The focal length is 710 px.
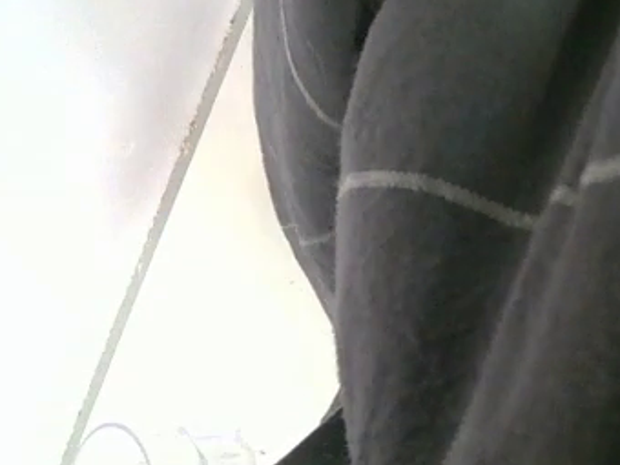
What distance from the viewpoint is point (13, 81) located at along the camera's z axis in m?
0.481

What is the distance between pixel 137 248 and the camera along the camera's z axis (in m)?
0.580

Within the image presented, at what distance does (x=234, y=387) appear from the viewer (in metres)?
0.483

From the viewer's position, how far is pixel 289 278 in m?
0.462

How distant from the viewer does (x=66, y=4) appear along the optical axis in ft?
1.577

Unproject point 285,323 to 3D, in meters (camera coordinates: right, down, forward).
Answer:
(-0.015, 0.058, 0.458)

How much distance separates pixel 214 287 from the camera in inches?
20.12

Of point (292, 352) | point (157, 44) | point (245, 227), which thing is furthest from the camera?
point (157, 44)

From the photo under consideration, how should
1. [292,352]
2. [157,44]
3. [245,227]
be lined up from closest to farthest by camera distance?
[292,352] → [245,227] → [157,44]

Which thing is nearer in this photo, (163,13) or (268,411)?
(268,411)

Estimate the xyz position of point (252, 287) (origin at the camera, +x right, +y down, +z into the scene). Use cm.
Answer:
(-3.7, 3.7, 48.4)

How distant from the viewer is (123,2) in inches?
19.74

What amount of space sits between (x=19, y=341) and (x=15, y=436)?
0.298 ft

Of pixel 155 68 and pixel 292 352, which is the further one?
pixel 155 68

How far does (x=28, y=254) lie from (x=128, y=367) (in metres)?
0.110

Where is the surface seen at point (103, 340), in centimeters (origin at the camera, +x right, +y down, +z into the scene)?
(-16.5, 8.8, 60.1)

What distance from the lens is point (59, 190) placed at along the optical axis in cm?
53.2

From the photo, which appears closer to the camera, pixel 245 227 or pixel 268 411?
pixel 268 411

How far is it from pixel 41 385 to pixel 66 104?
229 mm

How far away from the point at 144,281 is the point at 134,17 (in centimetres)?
19.2

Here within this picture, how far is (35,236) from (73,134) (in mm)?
79

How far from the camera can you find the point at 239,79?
522 mm

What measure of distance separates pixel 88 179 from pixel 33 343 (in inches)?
5.39
